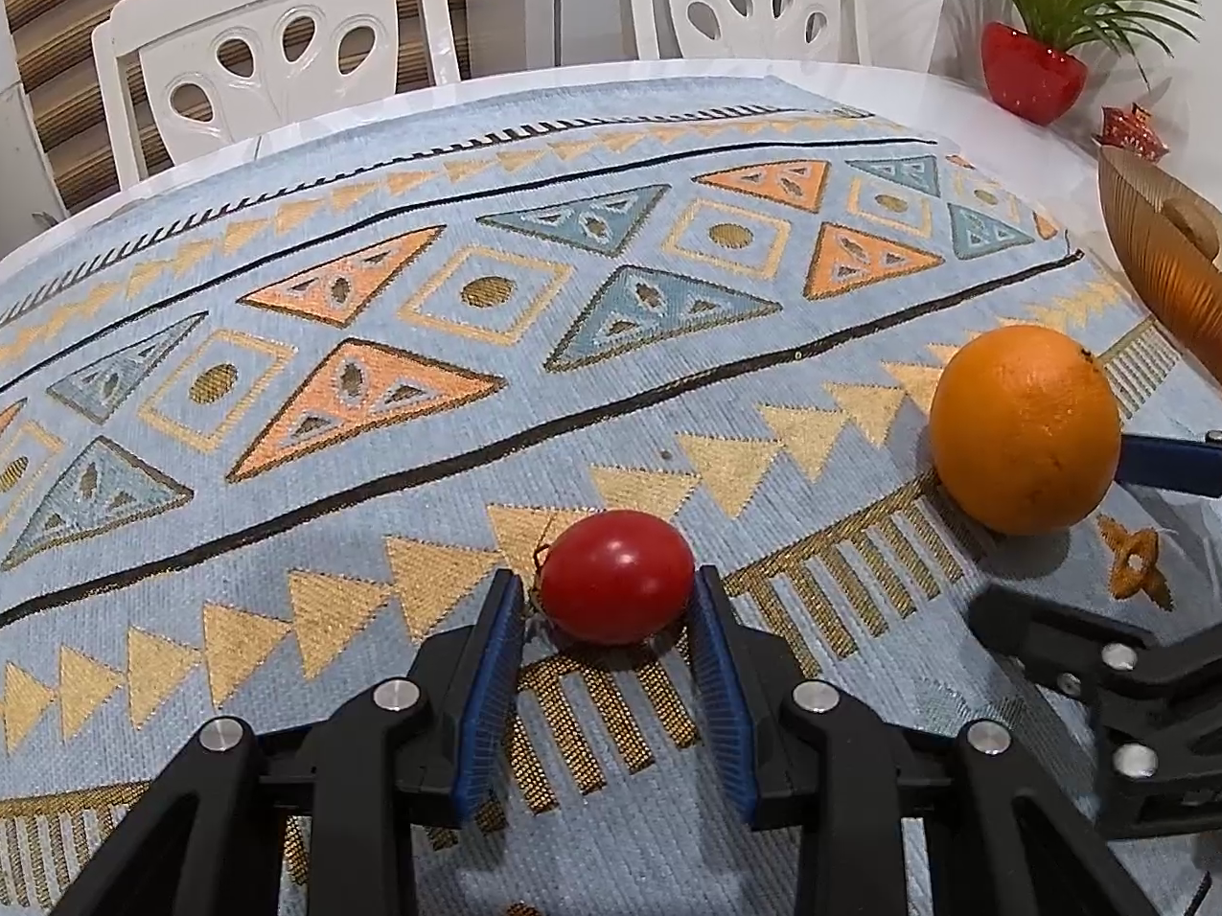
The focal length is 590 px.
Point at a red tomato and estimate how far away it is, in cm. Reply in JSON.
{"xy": [614, 581], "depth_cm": 10.9}
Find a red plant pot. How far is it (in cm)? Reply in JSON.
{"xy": [1035, 80], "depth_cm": 48.3}
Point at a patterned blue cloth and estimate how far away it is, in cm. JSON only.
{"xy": [247, 443], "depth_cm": 15.4}
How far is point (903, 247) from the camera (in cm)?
23.1
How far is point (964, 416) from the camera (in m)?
0.128
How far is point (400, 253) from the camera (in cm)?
20.8
